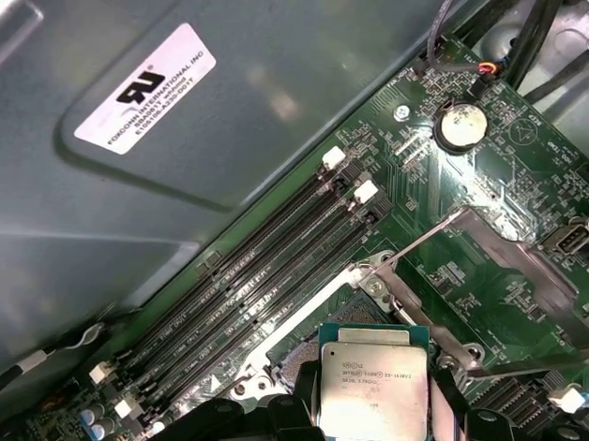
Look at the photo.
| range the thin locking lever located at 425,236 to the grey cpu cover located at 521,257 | 4.6 centimeters |
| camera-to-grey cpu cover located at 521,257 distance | 11.0 centimeters |
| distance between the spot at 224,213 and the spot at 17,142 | 10.8 centimeters |
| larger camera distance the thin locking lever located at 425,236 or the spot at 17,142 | The thin locking lever located at 425,236 |
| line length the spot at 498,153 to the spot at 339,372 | 12.0 centimeters |
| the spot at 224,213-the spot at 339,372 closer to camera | The spot at 339,372 |
